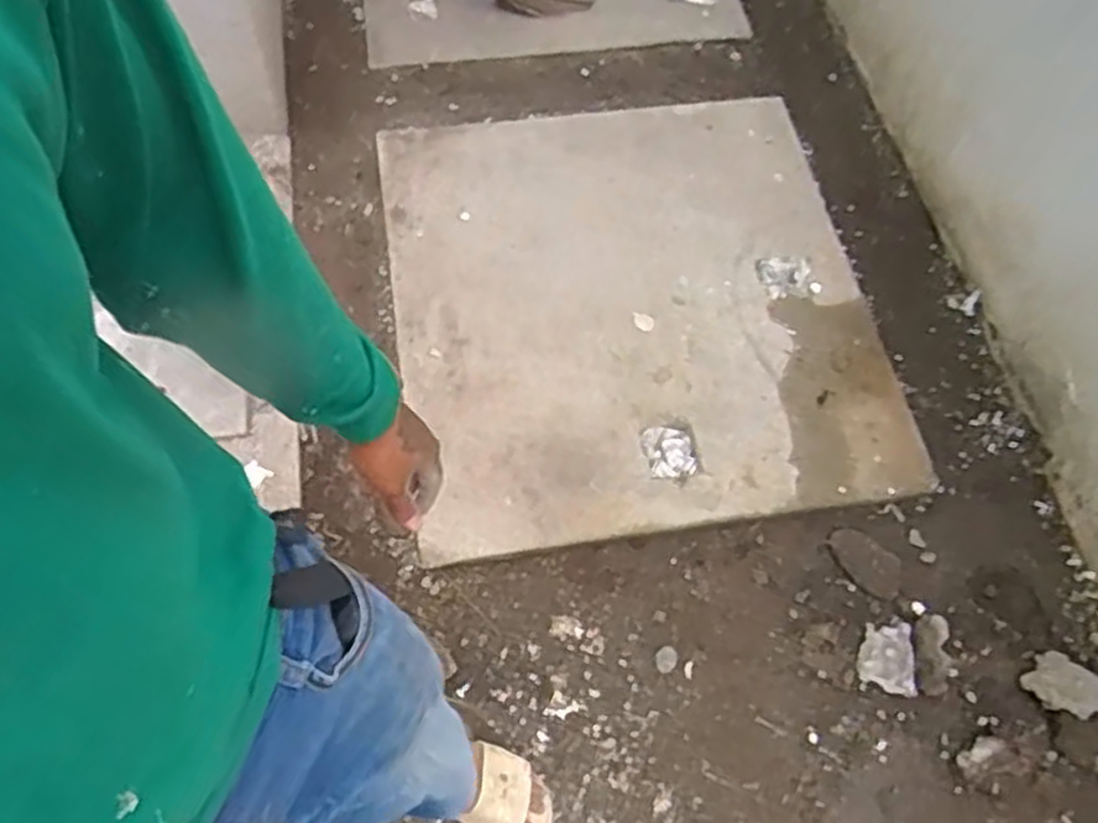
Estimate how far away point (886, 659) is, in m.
1.43
